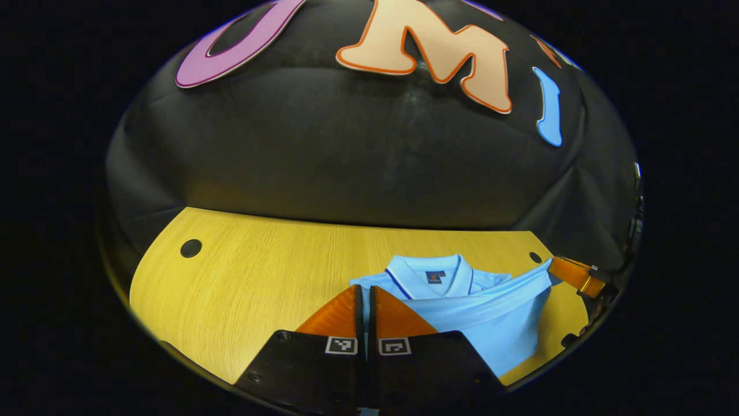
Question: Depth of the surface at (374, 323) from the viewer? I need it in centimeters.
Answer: 8.5 centimeters

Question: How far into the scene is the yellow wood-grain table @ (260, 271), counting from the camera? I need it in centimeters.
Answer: 23.5 centimeters

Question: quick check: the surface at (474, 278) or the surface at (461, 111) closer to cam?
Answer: The surface at (461, 111)

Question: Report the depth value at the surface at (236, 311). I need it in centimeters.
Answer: 16.4 centimeters

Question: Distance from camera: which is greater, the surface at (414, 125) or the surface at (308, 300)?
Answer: The surface at (414, 125)

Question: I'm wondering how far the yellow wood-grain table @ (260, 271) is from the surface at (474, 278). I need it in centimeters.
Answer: 36.4 centimeters

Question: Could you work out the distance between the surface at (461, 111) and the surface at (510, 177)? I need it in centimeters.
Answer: 21.9 centimeters

